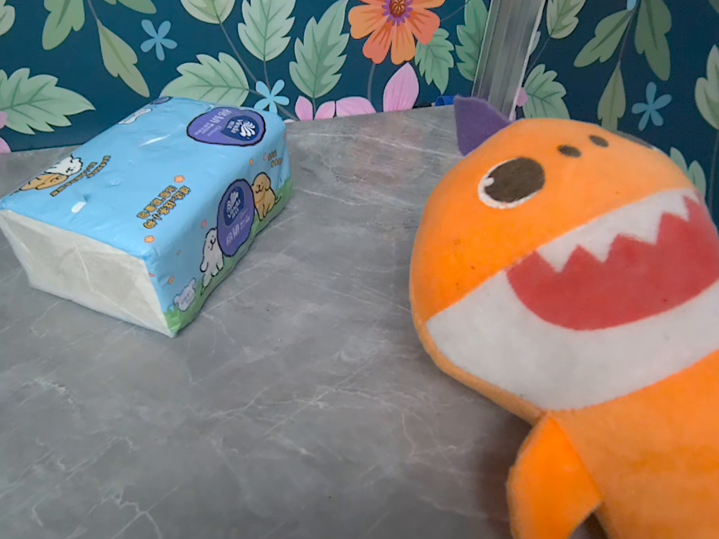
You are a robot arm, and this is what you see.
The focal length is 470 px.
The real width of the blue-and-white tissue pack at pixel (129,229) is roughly 10.4cm.
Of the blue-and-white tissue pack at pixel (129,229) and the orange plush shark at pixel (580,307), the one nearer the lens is the orange plush shark.
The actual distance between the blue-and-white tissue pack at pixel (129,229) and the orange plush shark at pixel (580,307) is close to 18.4cm.
